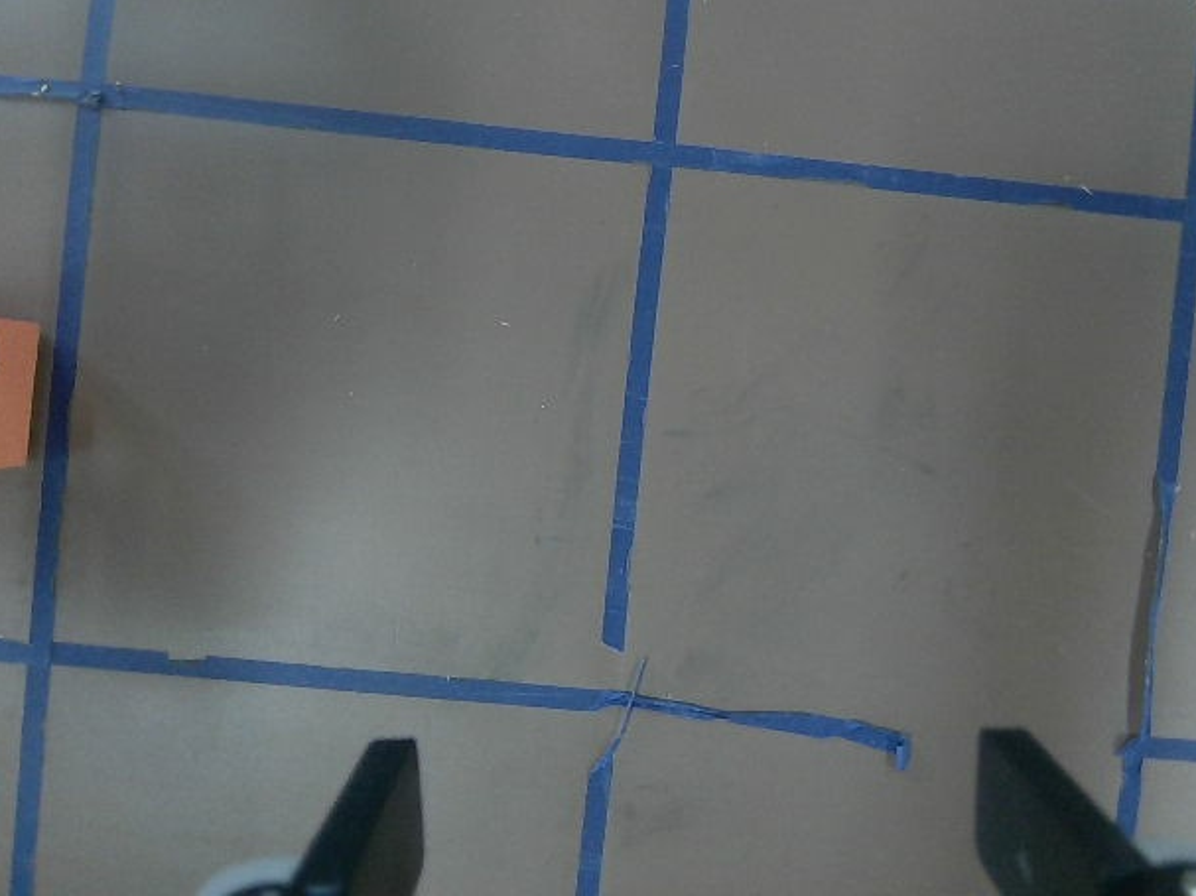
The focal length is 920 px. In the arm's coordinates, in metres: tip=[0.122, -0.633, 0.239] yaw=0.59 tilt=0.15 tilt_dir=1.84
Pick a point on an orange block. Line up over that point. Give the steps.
Orange block: pixel (14, 339)
Where the gripper would land: (633, 579)
Offset right in the picture: about -0.253 m
Offset up in the picture: about 0.107 m
Picture right, in the arm's axes = (cos(yaw), sin(yaw)) = (cos(0.59), sin(0.59)) = (0.831, 0.556)
Picture up, in the arm's axes = (-sin(yaw), cos(yaw)) = (-0.556, 0.831)
Move = offset right * picture right + offset up * picture up = -0.253 * (0.831, 0.556) + 0.107 * (-0.556, 0.831) = (-0.270, -0.052) m
Goal = tip + move = (0.122, -0.633) + (-0.270, -0.052) = (-0.148, -0.685) m
Length of the move = sqrt((-0.270)^2 + (-0.052)^2) = 0.275 m
Lined up before the move (within 0.02 m)? 0.275 >= 0.02, so no
